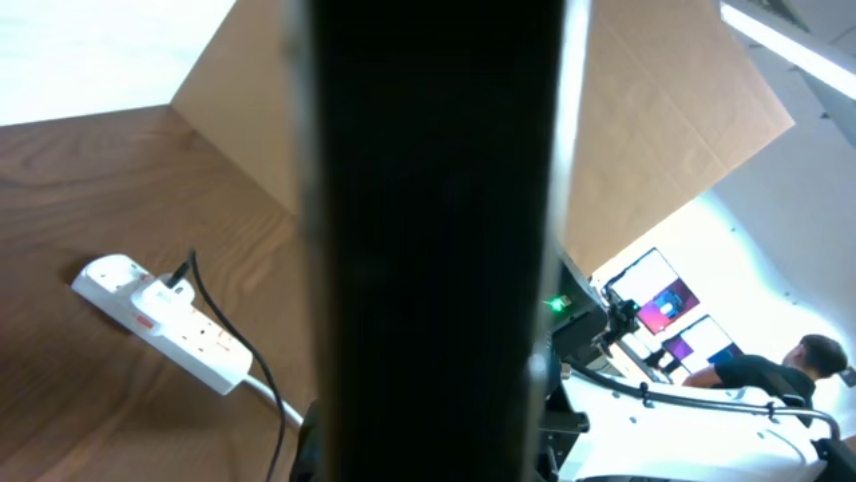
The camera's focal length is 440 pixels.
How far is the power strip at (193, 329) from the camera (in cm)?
48.0
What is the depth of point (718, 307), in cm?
348.4
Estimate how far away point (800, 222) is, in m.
3.203
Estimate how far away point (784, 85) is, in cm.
287.2
